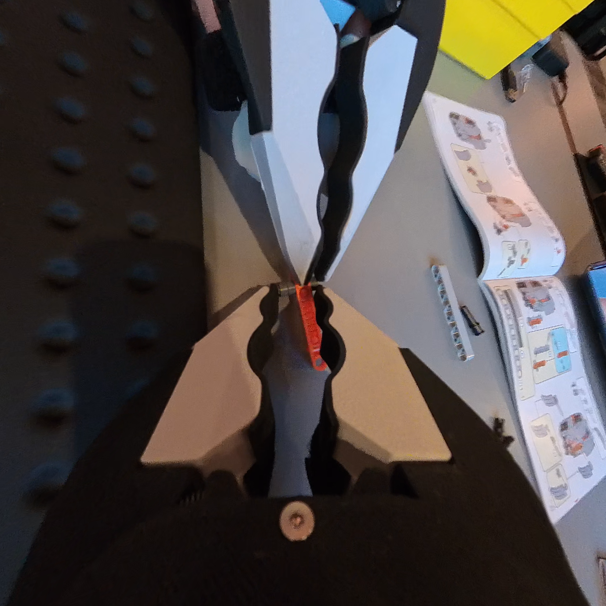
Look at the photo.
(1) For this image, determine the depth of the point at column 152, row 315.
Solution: 10.9cm.
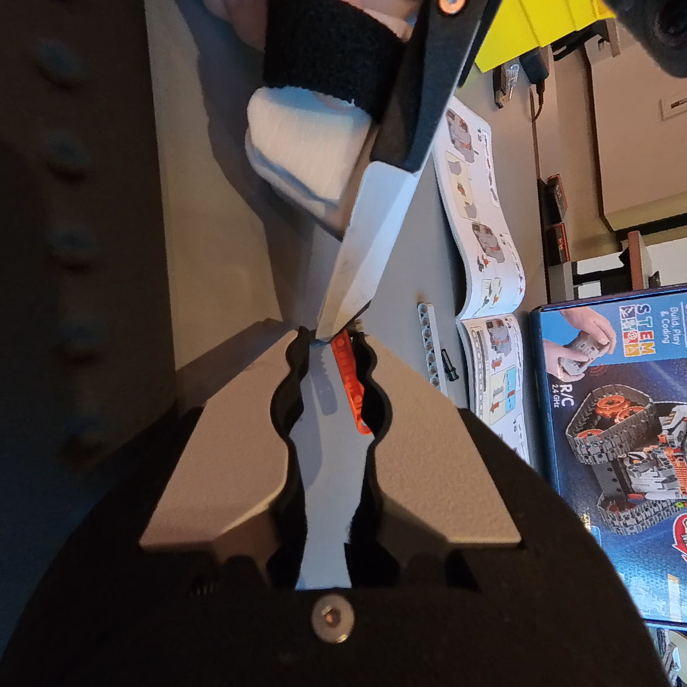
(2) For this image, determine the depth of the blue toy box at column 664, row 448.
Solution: 33.6cm.
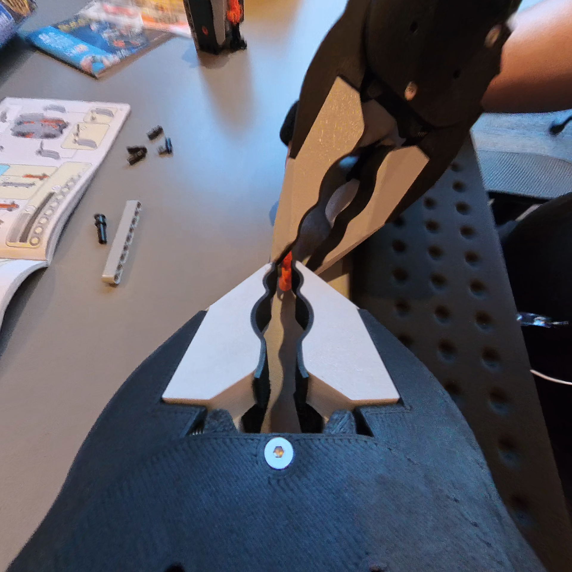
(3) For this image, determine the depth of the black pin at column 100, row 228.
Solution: 18.1cm.
